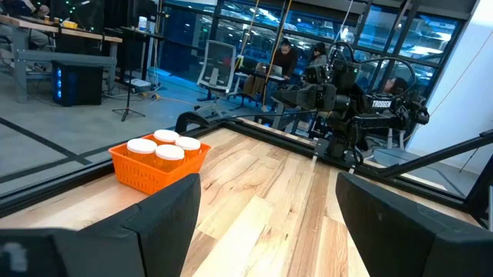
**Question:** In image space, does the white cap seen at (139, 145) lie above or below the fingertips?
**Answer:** above

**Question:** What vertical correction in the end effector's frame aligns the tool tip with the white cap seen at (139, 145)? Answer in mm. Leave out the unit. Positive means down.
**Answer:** 86

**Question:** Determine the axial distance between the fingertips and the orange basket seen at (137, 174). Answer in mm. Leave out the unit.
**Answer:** 248

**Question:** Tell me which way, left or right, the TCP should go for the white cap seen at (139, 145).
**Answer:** left

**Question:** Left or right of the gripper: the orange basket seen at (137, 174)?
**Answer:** left

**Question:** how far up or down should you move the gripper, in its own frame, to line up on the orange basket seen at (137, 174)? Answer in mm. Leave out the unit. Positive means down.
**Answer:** 124

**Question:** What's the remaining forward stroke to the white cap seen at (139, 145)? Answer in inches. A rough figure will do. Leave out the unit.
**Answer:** 11

